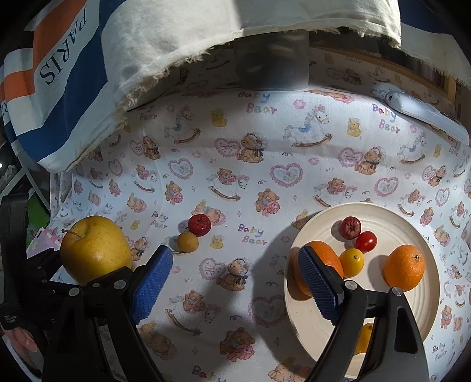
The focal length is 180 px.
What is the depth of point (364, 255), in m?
0.153
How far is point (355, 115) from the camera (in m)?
0.127
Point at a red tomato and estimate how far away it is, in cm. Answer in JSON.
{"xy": [366, 240], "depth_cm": 15.1}
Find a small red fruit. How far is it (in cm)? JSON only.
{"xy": [199, 224], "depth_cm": 20.0}
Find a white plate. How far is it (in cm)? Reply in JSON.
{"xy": [367, 208], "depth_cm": 17.8}
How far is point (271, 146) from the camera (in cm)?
17.3
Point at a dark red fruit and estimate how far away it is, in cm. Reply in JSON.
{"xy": [350, 227], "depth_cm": 16.6}
